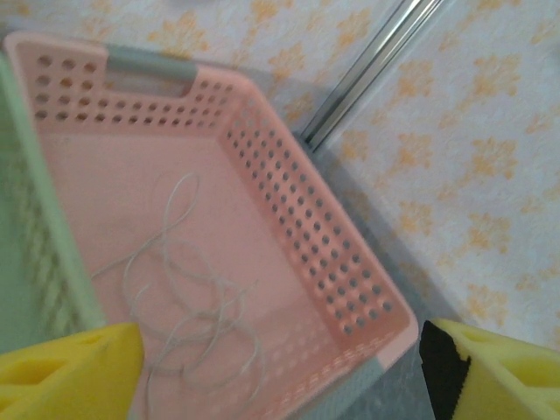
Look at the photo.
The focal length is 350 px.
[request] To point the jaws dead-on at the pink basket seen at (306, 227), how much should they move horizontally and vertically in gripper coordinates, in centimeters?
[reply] 2.4 cm right and 8.3 cm down
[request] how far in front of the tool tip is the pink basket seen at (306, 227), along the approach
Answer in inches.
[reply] About 8.4 in
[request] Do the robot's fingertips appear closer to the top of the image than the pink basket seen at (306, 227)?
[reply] No
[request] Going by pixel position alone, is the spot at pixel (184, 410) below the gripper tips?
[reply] Yes
